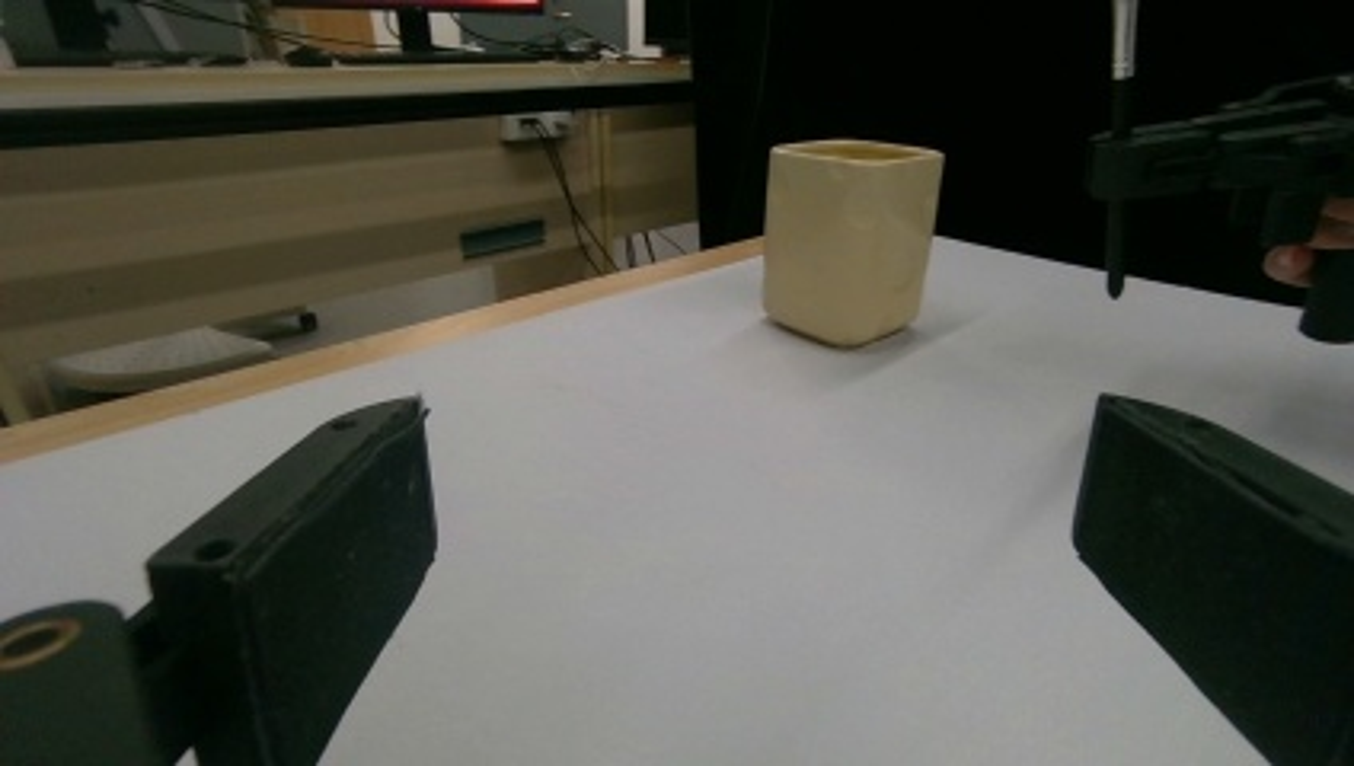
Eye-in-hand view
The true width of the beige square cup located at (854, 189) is 9 cm.
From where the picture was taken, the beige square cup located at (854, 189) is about 37 cm away.
